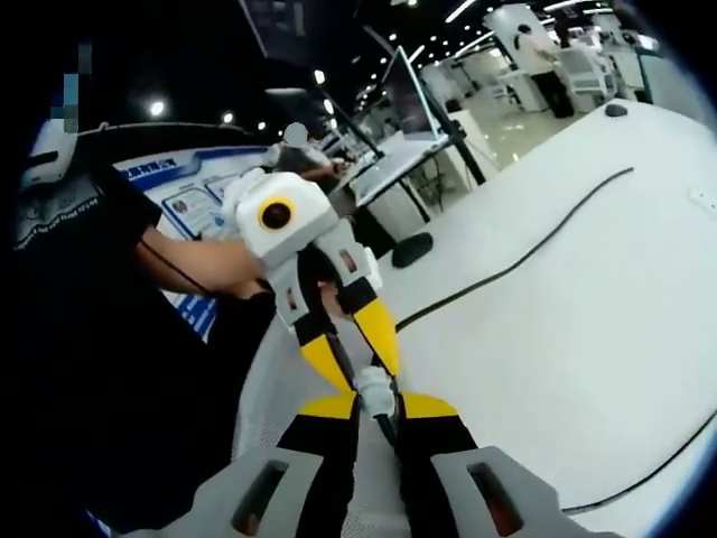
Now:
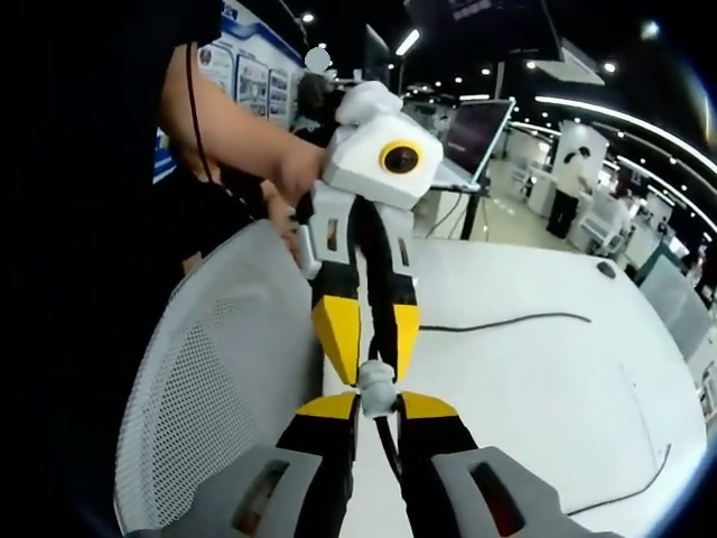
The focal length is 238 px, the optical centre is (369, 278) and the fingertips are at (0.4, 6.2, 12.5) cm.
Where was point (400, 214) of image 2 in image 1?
[333, 232]
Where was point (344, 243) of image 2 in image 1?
[301, 299]
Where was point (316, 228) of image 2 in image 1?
[280, 304]
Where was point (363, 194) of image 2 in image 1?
[297, 249]
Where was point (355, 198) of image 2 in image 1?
[298, 255]
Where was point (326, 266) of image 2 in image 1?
[297, 325]
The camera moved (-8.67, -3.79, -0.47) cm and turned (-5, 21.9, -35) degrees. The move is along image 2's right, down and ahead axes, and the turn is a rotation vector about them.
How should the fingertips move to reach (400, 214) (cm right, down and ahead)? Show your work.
Match in image 1: (333, 232)
Lens distortion: small
With the camera's turn undone = (333, 232) rotated by (5, -21.9, 35) degrees = (280, 161)
Shift in x = 280 - 400 = -120 px
Pixels from centre = 280 - 369 = -89 px
Depth = (focal length * move right - pixels from centre * move ahead) / shift = (238 * (-8.67) - (-89) * (-0.47)) / (-120) = (-2063.46 - 41.83) / (-120) = -2105.29 / (-120) = 17.5 cm
Right of the camera ≈ 2.4 cm
Down from the camera ≈ -4.9 cm
Offset = (right, down, depth) - fingertips = (2.4, -4.9, 17.5) - (0.4, 6.2, 12.5) = (2.0, -11.1, 5.0) cm
Would the fingertips close on that exact spot? no
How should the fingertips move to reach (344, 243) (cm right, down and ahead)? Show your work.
Match in image 1: (301, 299)
Lens distortion: small
With the camera's turn undone = (301, 299) rotated by (5, -21.9, 35) degrees = (197, 198)
Shift in x = 197 - 344 = -147 px
Pixels from centre = 197 - 369 = -172 px
Depth = (focal length * move right - pixels from centre * move ahead) / shift = (238 * (-8.67) - (-172) * (-0.47)) / (-147) = (-2063.46 - 80.84) / (-147) = -2144.3 / (-147) = 14.6 cm
Right of the camera = (x - centre x) * depth / focal length = (344 - 369) * 14.6 / 238 = -1.5 cm
Down from the camera = (y - centre y) * depth / focal length = (243 - 278) * 14.6 / 238 = -2.1 cm
Offset = (right, down, depth) - fingertips = (-1.5, -2.1, 14.6) - (0.4, 6.2, 12.5) = (-1.9, -8.3, 2.1) cm
Would the fingertips close on that exact spot? no
